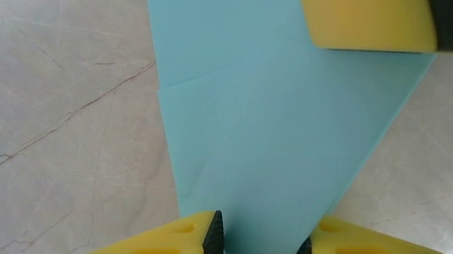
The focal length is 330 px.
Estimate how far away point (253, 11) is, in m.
0.105
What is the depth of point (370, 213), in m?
0.099
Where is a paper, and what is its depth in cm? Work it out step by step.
Position in the image: (274, 118)
Opposite edges: (162, 109), (421, 75)
Apparent size = sqrt((421 - 162)^2 + (109 - 75)^2) = 261 px
Physical size ≈ 8.3 cm
Depth = focal length * physical size / apparent size = 330 * 8.3 / 261 = 10.5 cm
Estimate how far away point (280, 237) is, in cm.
9.1
